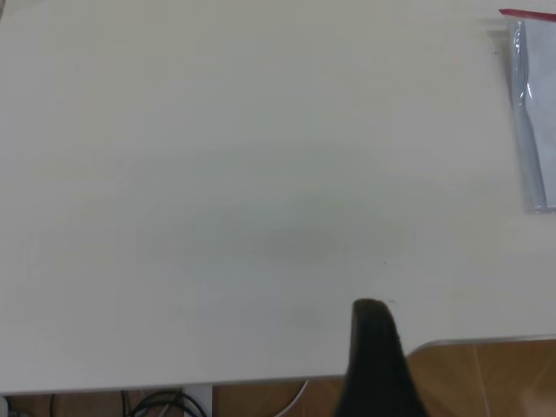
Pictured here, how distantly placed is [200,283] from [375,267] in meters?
0.163

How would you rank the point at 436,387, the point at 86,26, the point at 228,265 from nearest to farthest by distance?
the point at 228,265, the point at 86,26, the point at 436,387

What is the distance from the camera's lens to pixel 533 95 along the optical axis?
56.0cm

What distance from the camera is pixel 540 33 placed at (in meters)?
0.587

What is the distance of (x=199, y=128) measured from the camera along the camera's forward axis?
561 mm

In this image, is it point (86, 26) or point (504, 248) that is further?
point (86, 26)

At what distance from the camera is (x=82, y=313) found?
481mm

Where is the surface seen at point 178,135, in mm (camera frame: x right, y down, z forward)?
(-110, -83, 557)

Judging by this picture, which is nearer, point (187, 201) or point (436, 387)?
point (187, 201)

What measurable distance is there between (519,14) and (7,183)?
57.9cm

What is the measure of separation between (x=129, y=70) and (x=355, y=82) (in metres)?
0.250

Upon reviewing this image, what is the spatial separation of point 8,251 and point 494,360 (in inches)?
43.69

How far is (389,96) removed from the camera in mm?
571

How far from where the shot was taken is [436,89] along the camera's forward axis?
57.3cm

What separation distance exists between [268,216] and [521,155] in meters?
0.259

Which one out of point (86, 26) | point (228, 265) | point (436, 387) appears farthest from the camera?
point (436, 387)

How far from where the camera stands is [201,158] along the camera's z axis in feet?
1.789

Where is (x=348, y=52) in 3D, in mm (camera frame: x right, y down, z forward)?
(72, -182, 597)

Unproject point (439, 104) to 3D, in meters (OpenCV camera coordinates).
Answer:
(0.164, -0.117, 0.565)

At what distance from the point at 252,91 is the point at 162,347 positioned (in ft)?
0.928

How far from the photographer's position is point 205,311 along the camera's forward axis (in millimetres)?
479

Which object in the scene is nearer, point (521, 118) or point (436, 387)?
point (521, 118)

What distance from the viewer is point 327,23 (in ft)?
2.021
